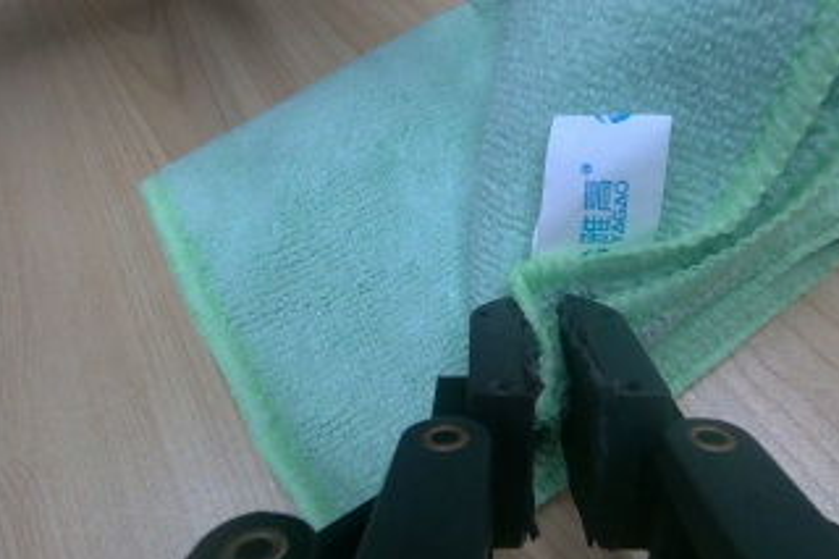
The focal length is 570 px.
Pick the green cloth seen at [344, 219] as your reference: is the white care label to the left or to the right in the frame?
right
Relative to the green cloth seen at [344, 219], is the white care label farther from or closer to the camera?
closer
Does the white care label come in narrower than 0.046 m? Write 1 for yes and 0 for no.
1
